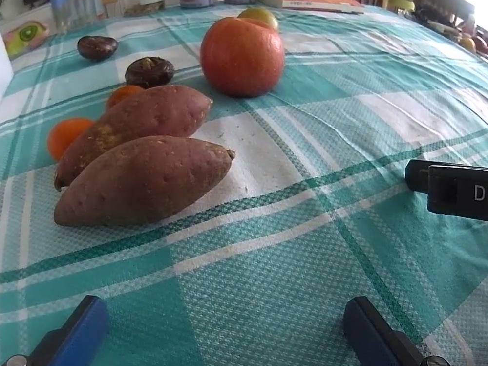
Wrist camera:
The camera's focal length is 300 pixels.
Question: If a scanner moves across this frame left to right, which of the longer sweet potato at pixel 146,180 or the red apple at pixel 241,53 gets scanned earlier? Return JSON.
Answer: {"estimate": "the longer sweet potato"}

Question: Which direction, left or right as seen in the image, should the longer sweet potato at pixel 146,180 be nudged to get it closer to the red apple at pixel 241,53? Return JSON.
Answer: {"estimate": "right"}

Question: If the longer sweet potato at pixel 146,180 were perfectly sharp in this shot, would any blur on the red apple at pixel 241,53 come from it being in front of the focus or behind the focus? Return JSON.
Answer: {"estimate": "behind the focus"}

